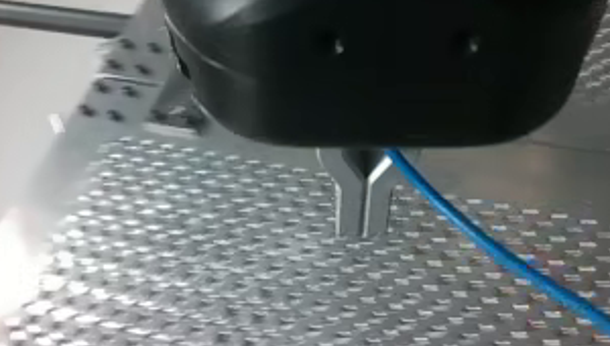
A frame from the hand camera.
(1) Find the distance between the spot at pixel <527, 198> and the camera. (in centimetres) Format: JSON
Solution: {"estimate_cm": 46.0}
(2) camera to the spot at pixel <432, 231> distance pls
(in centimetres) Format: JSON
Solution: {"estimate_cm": 45.3}
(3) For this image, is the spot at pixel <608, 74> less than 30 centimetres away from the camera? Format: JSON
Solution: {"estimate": false}
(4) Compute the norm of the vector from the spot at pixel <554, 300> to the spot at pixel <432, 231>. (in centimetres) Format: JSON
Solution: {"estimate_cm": 9.5}
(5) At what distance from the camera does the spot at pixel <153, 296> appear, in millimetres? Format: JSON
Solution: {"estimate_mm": 448}
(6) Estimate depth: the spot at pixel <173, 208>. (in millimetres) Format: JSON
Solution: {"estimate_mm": 494}
